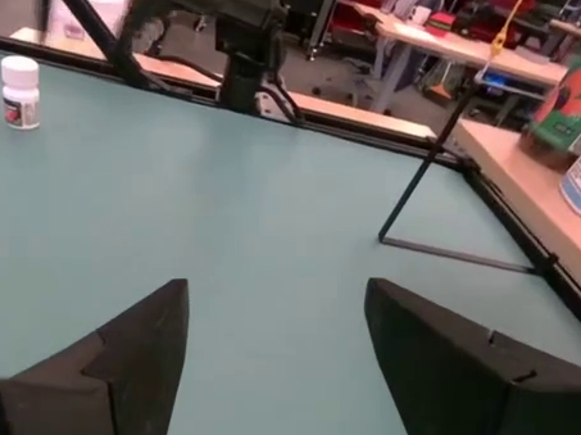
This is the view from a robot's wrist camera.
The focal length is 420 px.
forward TCP travel left to the white bottle at x=19, y=67: 340 mm
lateral correction for the white bottle at x=19, y=67: Left
